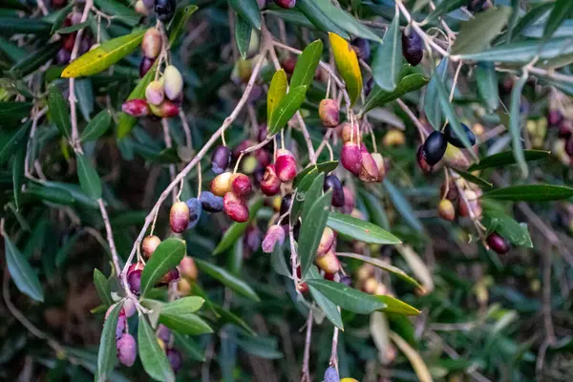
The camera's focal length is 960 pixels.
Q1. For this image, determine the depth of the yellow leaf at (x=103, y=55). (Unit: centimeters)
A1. 48.3 cm

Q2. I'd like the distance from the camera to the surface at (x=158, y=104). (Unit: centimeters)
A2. 48.5 cm

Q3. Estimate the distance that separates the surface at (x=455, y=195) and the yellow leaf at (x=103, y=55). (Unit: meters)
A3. 0.198 m

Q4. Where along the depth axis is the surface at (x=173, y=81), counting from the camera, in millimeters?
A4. 481 mm

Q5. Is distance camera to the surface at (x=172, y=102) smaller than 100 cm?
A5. yes

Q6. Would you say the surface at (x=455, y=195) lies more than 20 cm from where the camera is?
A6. yes

